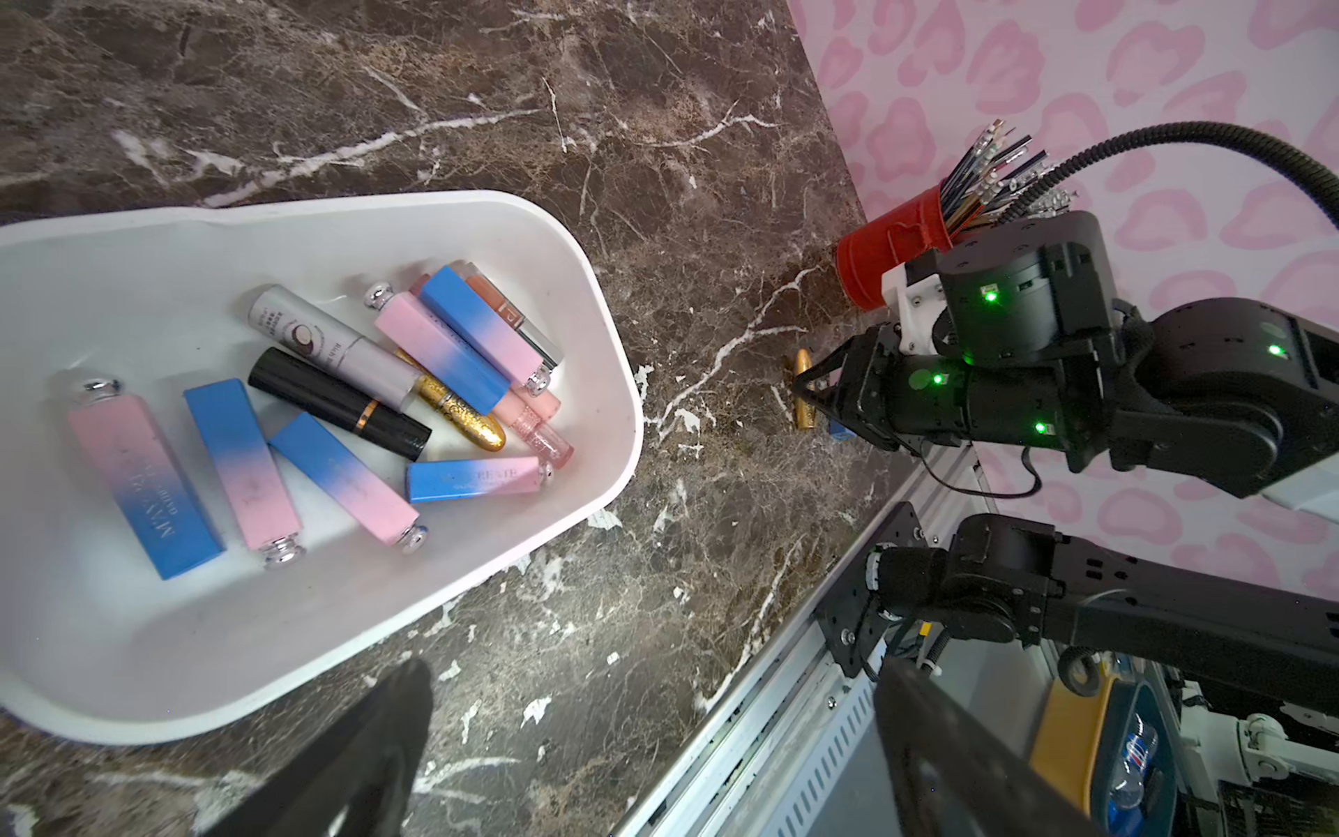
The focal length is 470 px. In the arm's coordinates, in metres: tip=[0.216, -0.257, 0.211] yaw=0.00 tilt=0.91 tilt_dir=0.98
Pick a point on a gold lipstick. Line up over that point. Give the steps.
Gold lipstick: pixel (481, 428)
Where the gripper would land: (438, 598)
Offset right in the image ~ 0.010 m
Offset up in the image ~ 0.086 m
Image right, in the arm's axes = (cos(yaw), sin(yaw)) = (cos(0.00), sin(0.00)) = (1.000, 0.000)
Image up, in the arm's axes = (-sin(yaw), cos(yaw)) = (0.000, 1.000)
Move = offset right * image right + offset up * image up = 0.010 * (1.000, 0.000) + 0.086 * (0.000, 1.000) = (0.010, 0.086) m
New position = tip + move = (0.216, -0.257) + (0.010, 0.086) = (0.226, -0.171) m
Length of the move = sqrt(0.010**2 + 0.086**2) = 0.087 m
Lined up before the move (within 0.02 m)? 0.087 >= 0.02, so no
